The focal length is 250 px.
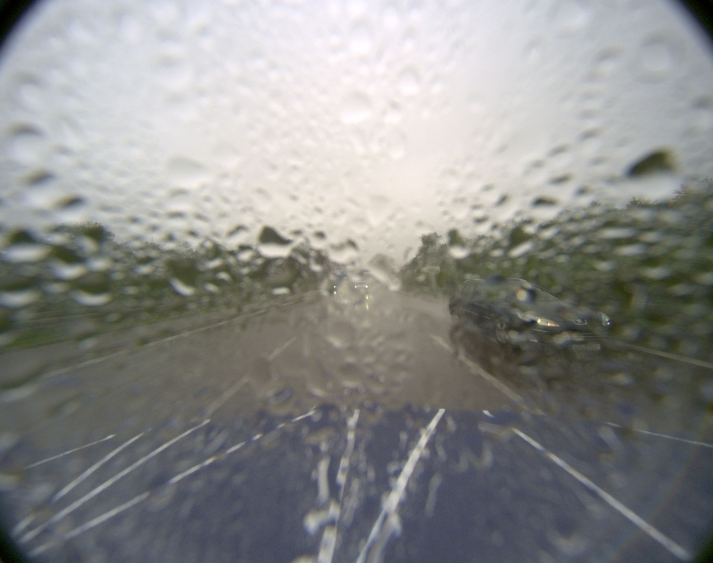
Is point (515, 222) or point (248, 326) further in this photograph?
point (515, 222)

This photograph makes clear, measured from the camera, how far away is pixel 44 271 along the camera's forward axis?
6851 centimetres

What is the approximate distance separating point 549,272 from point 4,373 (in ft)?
48.4

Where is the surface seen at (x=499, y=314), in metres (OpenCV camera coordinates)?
(3.76, 0.80, 6.66)

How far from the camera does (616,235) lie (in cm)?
2939

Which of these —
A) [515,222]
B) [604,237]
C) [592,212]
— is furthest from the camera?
[515,222]

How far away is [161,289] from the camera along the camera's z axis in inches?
676

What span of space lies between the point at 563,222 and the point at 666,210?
10.8m

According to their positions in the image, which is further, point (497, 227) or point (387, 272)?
point (497, 227)

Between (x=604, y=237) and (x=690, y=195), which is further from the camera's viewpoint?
(x=604, y=237)

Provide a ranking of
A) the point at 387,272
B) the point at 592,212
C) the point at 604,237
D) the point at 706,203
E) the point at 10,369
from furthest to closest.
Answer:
the point at 592,212, the point at 604,237, the point at 706,203, the point at 10,369, the point at 387,272

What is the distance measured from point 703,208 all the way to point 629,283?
1086 inches

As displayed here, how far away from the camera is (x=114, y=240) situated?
7841 cm

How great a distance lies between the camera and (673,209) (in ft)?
76.3

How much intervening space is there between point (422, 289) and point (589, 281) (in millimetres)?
18983

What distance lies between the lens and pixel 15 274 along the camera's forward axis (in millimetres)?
66096

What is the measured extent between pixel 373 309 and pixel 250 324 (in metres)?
6.16

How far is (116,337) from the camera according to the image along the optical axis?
8.92 meters

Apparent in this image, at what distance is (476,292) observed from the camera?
8942 millimetres

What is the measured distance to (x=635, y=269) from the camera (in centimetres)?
717

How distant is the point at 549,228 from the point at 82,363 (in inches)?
1982

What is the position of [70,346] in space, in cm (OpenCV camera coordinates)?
(-874, 188, 760)

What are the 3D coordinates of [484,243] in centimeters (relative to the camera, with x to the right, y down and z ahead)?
(3452, -1112, 6843)
